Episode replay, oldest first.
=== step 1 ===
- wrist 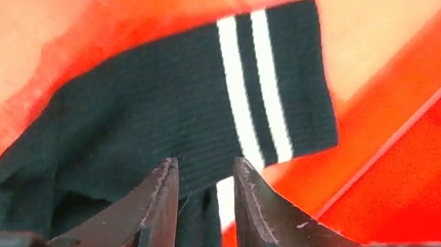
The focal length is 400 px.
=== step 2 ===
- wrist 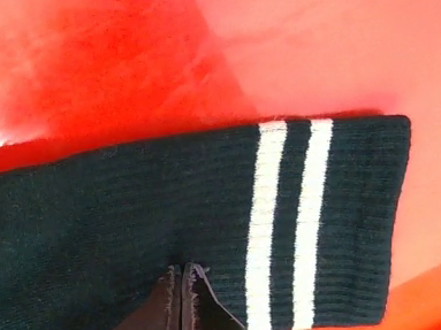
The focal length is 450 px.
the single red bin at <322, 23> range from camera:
0.132 meters
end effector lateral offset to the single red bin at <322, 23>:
Right by 0.041 meters
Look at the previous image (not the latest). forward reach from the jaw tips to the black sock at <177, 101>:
0.047 meters
